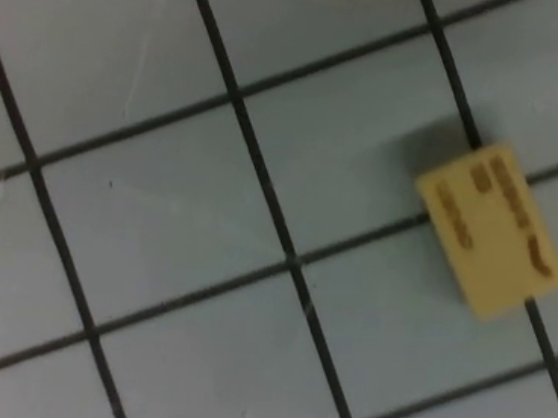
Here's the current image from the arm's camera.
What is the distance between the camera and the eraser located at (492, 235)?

202 mm

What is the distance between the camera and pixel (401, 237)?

211 mm

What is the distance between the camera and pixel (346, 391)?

211 mm

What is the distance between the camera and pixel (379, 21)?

213 mm

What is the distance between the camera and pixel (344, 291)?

212 mm

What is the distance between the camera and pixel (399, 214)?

211 mm

